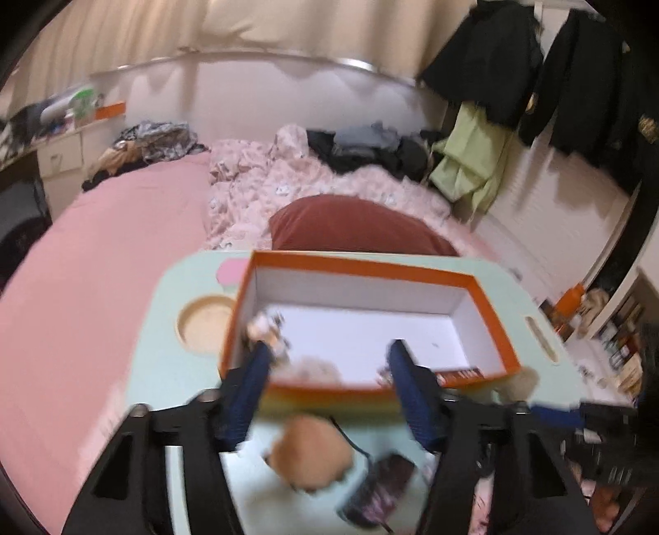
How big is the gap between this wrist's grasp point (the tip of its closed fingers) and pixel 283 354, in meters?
0.084

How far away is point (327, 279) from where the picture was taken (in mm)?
250

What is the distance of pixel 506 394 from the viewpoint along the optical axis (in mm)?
204

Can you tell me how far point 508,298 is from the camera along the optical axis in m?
0.356

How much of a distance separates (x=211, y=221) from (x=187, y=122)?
95.5cm

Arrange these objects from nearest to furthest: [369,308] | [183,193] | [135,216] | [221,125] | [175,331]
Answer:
[175,331]
[369,308]
[135,216]
[183,193]
[221,125]

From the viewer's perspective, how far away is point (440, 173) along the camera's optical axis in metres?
1.065

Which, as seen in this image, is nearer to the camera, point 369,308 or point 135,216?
point 369,308

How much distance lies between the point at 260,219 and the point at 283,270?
1.238 ft

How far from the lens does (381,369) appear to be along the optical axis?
0.763 feet

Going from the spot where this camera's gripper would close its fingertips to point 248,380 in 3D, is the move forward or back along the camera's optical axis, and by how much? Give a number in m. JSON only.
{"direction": "back", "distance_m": 0.048}

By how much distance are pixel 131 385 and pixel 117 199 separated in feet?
2.915

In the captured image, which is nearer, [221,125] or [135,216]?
[135,216]

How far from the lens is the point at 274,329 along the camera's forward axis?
209mm

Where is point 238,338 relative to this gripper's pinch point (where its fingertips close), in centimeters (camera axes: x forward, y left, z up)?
(5.4, 7.0, -1.0)

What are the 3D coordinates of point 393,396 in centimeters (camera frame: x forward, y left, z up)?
(16.1, -4.5, -8.2)

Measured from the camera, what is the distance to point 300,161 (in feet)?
2.740

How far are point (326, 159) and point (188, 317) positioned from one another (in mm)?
911

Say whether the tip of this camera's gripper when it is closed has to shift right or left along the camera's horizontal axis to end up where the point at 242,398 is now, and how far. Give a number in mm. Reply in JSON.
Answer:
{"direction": "left", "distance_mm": 28}

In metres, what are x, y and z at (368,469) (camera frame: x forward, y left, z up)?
(0.160, -0.031, -0.151)

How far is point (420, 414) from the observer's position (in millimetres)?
71

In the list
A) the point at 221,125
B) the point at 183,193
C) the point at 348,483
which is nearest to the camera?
the point at 348,483

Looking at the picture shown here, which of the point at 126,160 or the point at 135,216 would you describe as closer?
the point at 135,216

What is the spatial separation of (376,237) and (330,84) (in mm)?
1139

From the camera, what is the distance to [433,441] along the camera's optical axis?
0.059m

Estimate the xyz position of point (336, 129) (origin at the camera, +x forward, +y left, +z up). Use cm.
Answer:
(119.7, -4.0, 81.4)

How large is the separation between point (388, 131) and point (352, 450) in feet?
4.135
